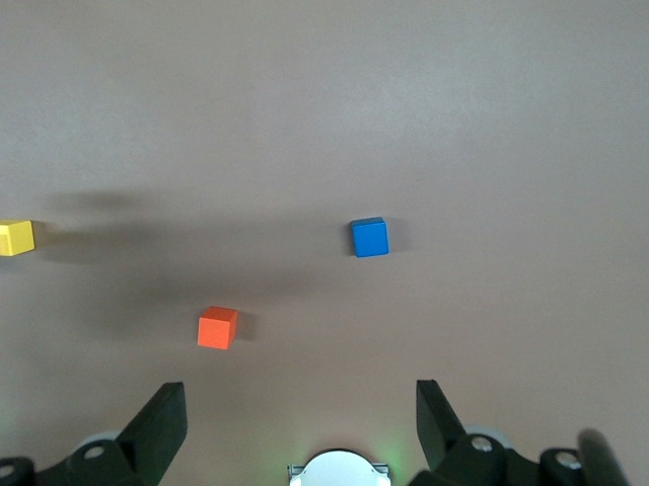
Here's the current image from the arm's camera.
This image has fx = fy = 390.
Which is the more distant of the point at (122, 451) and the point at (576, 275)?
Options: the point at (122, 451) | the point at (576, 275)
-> the point at (576, 275)
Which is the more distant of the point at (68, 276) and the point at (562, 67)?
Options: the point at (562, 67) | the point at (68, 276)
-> the point at (68, 276)
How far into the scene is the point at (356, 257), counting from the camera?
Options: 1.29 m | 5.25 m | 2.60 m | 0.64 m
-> 0.64 m
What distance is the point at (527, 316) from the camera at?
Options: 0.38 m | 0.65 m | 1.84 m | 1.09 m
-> 0.65 m
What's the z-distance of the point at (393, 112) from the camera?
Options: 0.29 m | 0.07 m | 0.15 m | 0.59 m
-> 0.59 m
